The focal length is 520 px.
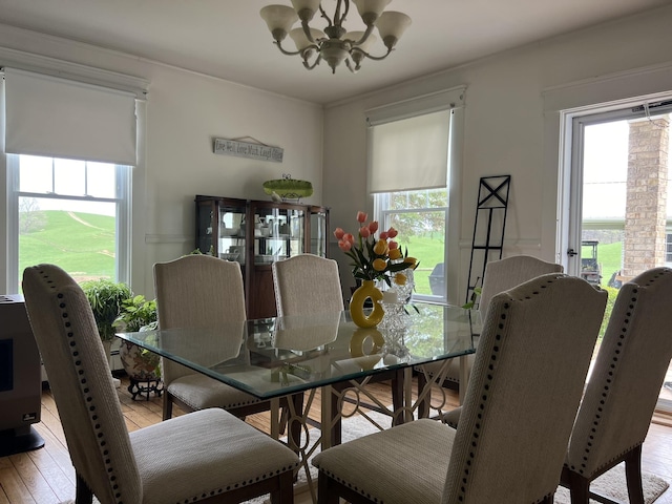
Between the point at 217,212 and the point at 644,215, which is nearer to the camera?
the point at 644,215

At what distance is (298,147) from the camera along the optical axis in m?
5.25

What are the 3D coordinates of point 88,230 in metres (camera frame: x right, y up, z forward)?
(-1.93, 0.17, 4.04)

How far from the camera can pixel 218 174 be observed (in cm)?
465

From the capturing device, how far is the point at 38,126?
363 centimetres

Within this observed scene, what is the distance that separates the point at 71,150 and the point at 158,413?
2.00m

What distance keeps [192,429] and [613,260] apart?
311 centimetres

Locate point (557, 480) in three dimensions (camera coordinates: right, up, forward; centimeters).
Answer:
(60, -61, 139)

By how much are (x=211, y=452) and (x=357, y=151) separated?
400cm

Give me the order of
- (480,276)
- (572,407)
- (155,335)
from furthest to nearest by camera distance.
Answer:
1. (480,276)
2. (155,335)
3. (572,407)

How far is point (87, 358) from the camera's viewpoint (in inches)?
45.7

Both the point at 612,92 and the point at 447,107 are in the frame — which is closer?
the point at 612,92

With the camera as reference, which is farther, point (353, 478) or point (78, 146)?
point (78, 146)

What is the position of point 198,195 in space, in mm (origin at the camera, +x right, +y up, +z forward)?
(-1181, 484, 4461)

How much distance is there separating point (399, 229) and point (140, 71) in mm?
2603

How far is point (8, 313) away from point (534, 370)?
108 inches

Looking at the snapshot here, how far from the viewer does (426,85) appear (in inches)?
176

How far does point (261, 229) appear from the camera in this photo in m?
4.50

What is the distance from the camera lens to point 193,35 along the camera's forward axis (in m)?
3.63

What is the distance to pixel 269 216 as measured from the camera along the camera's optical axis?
455 cm

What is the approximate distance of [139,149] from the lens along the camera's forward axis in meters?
4.15

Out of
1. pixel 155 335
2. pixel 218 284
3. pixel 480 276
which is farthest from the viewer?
pixel 480 276

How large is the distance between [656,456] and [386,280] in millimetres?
1792
